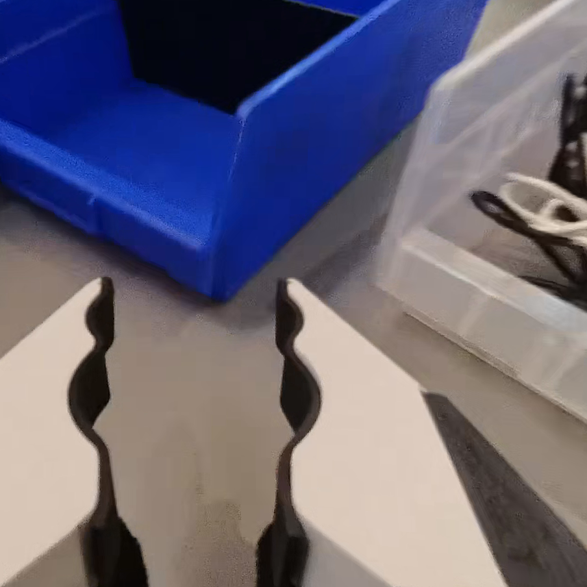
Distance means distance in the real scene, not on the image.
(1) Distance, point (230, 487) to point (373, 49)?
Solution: 18.0 cm
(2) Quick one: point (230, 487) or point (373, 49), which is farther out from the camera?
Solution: Point (373, 49)
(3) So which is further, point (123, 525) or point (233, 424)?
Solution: Point (233, 424)
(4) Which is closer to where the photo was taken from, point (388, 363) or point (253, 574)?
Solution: Point (388, 363)
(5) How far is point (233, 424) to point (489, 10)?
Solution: 43.2 cm
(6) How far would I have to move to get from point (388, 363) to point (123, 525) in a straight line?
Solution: 12.2 cm
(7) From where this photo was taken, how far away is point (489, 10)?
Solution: 48.3 cm
